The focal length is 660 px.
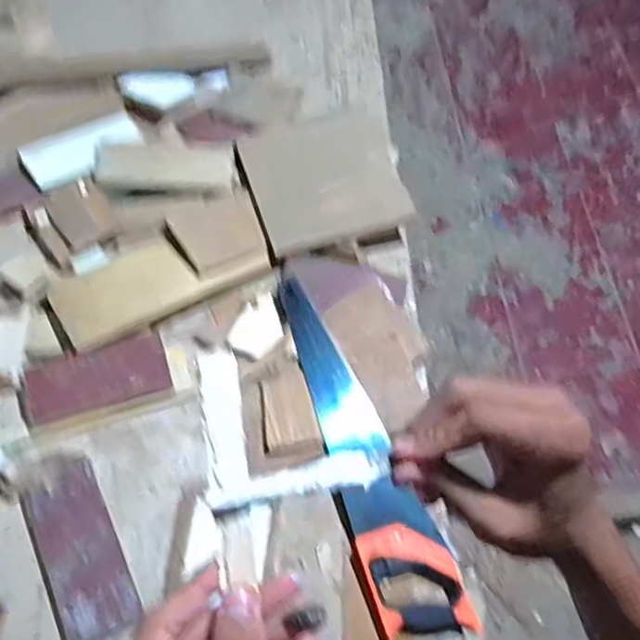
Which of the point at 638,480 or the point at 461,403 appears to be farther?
the point at 638,480

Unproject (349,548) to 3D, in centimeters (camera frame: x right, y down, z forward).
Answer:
(3.8, 29.7, 86.3)

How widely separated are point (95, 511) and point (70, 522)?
33 millimetres

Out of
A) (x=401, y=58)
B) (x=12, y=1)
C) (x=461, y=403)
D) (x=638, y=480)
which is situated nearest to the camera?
(x=461, y=403)

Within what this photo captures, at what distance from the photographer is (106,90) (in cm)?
121.5

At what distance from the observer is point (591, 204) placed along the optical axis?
6.261 ft

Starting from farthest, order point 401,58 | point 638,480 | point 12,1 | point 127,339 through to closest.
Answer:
point 401,58 → point 638,480 → point 12,1 → point 127,339

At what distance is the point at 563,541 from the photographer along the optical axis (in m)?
0.345

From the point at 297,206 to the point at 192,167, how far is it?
18.8 centimetres

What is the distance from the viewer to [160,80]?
4.007ft

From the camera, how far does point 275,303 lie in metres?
1.008

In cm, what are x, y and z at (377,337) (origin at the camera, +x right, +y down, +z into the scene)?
(8.4, 2.5, 96.6)

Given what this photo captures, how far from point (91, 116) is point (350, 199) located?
51.9cm

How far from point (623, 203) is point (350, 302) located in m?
1.268

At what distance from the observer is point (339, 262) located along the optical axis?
1.032 metres

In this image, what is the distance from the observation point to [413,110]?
208.4 cm

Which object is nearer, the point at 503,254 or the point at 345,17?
the point at 345,17

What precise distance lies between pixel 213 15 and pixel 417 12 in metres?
1.195

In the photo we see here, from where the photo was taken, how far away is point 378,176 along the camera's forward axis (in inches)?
44.76

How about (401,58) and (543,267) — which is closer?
(543,267)

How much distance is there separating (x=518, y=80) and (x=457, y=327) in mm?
961

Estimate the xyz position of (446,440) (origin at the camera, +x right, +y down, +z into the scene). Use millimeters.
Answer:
(62, 59, 327)

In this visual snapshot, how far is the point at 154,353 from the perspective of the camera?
0.962m
